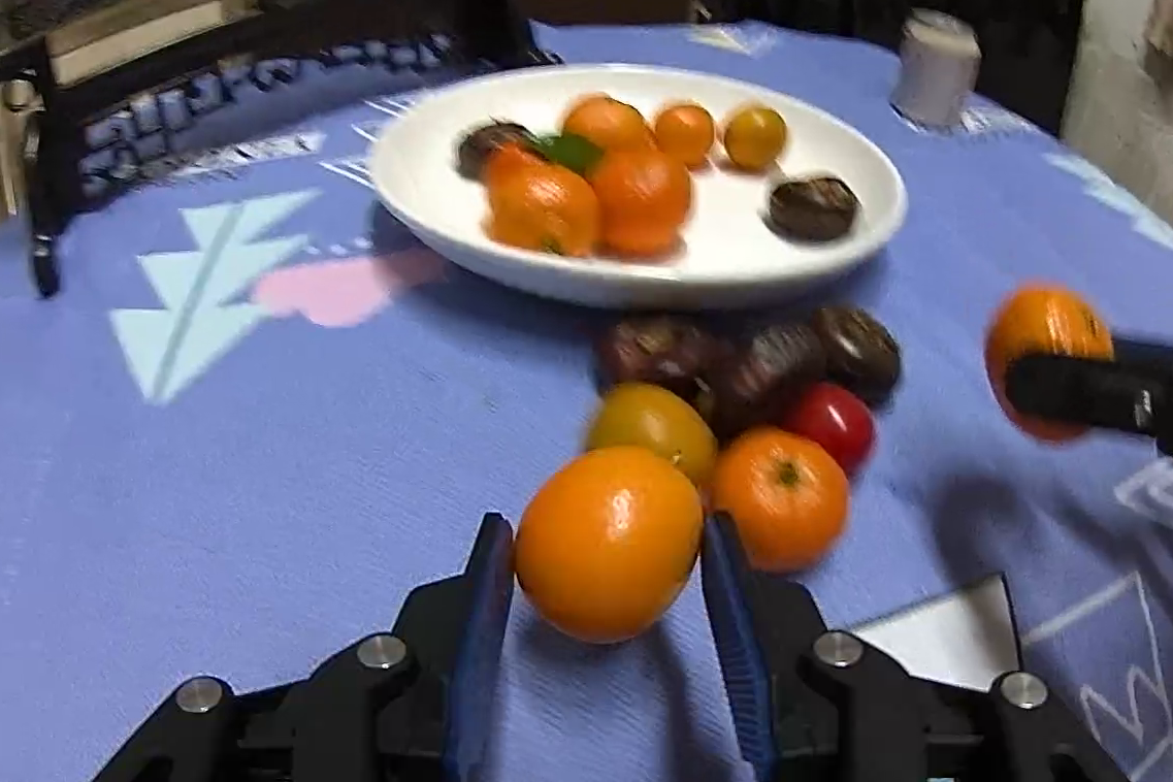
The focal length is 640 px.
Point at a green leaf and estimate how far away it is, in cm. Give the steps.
Position in the image: (572, 151)
Opposite edges: (537, 137), (597, 162)
Size in pixels = √((597 - 537)² + (162 - 137)²) = 65 px
Actual size ≈ 2.7 cm
Distance = focal length × actual size / size in pixels = 640 × 2.7 / 65 = 26.6 cm
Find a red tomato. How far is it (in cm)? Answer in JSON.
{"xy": [829, 416], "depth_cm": 17.6}
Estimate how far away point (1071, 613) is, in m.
0.148
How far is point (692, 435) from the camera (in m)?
0.161
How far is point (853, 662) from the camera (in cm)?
7.4
